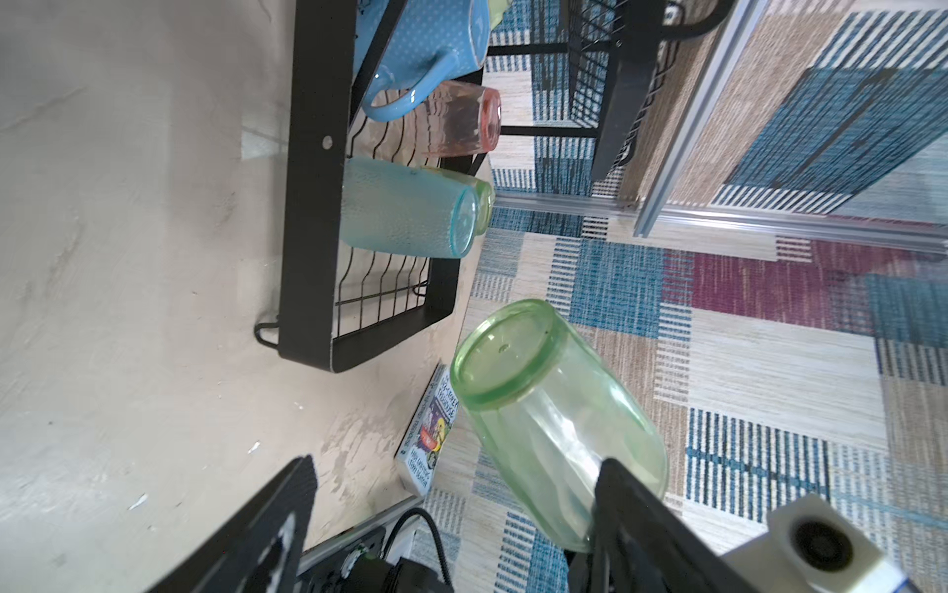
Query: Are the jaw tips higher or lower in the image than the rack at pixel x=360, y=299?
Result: lower
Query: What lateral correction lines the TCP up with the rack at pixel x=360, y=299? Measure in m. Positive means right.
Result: -0.112
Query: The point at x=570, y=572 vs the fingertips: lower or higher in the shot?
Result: lower
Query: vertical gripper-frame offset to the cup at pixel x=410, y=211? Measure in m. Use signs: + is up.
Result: 0.019
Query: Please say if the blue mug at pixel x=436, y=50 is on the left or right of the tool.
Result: left
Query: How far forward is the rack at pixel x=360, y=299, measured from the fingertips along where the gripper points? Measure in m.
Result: 0.273
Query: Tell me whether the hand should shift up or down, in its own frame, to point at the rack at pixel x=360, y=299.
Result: down
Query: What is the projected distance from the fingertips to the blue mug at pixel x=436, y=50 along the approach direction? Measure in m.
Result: 0.234
